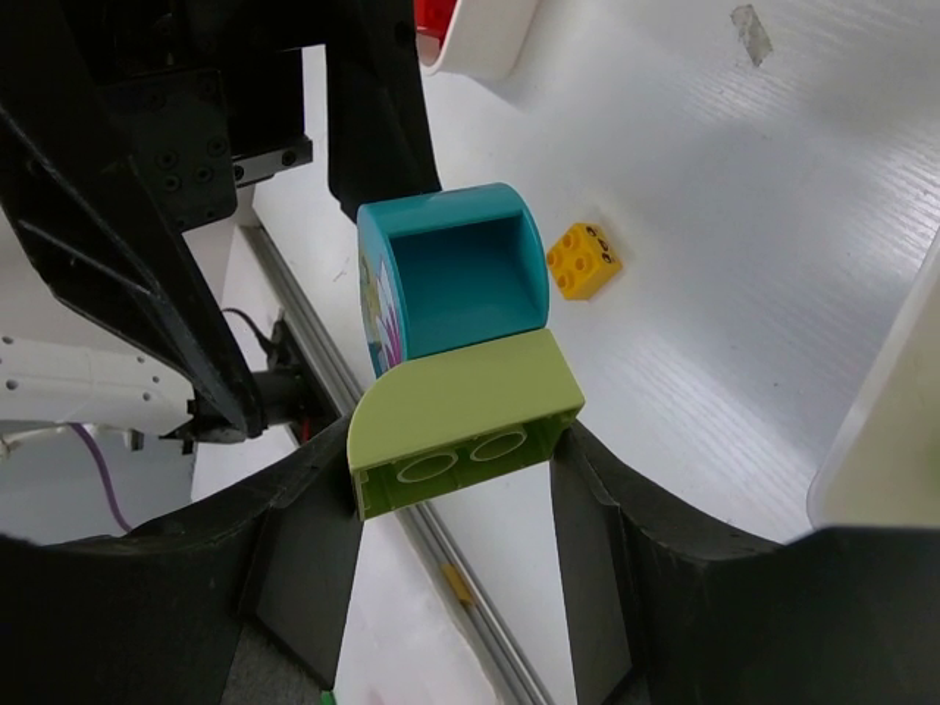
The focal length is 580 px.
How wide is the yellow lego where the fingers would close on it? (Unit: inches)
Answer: 1.5
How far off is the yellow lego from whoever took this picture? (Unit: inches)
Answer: 12.4
